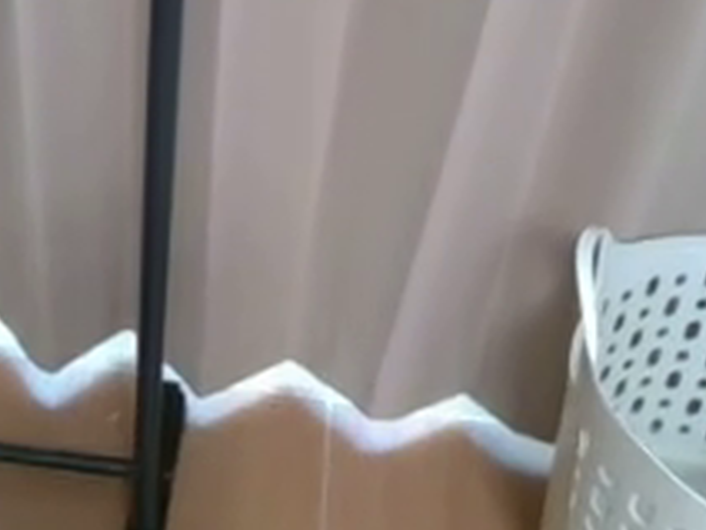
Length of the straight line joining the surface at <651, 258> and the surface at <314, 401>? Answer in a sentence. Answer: That's roughly 0.42 m.
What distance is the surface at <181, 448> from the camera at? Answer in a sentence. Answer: It's about 1.19 m away.
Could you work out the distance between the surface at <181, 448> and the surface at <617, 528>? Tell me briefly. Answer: Straight line: 0.49 m.
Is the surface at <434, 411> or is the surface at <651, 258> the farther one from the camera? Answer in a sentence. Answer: That's the surface at <434, 411>.
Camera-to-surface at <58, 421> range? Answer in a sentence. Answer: The surface at <58, 421> sits about 1.19 m away.
